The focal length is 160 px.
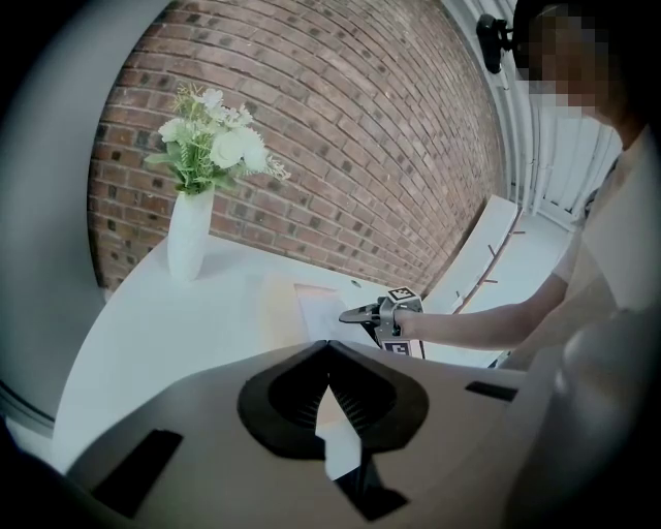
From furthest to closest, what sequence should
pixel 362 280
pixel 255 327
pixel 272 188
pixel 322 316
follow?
pixel 362 280, pixel 272 188, pixel 322 316, pixel 255 327

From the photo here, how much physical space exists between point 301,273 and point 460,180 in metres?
1.17

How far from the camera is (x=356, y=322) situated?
1.207 ft

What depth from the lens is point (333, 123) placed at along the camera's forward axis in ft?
1.34

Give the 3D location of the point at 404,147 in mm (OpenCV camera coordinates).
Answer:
(330, -503, 540)

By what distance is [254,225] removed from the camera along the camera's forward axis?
0.50m

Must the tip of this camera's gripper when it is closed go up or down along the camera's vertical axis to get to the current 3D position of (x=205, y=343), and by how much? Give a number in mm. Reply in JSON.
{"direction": "down", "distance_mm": 72}

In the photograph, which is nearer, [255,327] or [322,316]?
[255,327]

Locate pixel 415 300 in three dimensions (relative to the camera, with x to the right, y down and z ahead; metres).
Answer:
(0.195, 0.081, 0.314)

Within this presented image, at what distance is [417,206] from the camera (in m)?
0.75

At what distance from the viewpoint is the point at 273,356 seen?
0.08m

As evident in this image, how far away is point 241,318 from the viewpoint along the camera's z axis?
0.892 feet

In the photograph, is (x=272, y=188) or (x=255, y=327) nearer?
(x=255, y=327)

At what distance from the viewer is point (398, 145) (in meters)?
0.53

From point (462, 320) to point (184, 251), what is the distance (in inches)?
20.41

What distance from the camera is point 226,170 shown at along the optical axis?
18.0 cm

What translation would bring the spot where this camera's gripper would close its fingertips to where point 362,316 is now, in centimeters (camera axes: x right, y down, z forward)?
(7.1, 6.9, 23.5)

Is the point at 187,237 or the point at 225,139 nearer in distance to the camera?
the point at 225,139

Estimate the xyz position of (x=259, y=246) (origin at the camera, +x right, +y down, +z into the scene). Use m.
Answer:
(-0.250, -0.063, 0.544)

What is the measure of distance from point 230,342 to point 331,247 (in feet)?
1.74

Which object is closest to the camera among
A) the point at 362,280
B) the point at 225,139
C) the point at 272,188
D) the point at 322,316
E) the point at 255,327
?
the point at 225,139

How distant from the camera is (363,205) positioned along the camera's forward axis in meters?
0.62

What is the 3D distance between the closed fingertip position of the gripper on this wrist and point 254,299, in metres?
0.28

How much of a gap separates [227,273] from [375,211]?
618 millimetres

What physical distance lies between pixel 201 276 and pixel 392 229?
812 mm

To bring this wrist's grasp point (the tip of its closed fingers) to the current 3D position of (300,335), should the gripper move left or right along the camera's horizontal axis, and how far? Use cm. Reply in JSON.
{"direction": "left", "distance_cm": 5.5}

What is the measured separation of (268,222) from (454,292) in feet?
4.94
